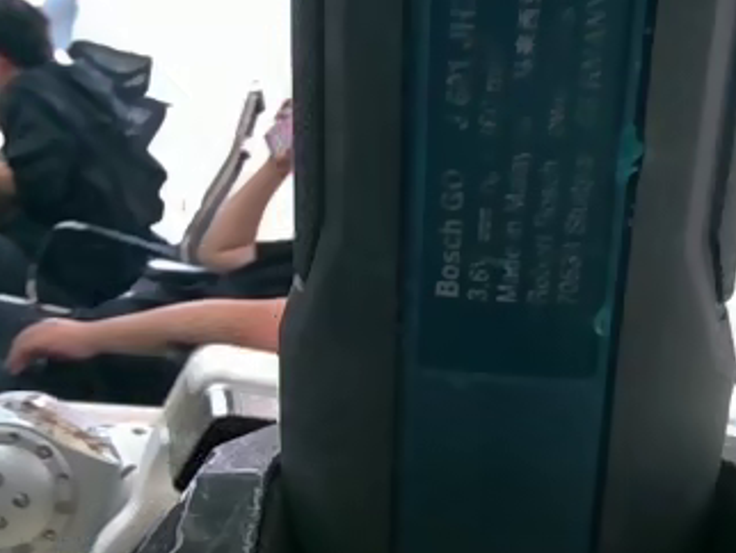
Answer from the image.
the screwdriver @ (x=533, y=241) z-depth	6 centimetres.
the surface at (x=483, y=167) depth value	6 centimetres.
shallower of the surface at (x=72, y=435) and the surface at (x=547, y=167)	The surface at (x=547, y=167).
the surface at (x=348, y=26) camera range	6 centimetres.
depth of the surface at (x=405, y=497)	7 centimetres.
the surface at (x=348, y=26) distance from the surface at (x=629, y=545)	4 centimetres.
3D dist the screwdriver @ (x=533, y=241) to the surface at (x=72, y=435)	31 centimetres.
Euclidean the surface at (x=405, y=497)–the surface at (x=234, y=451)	2 centimetres.
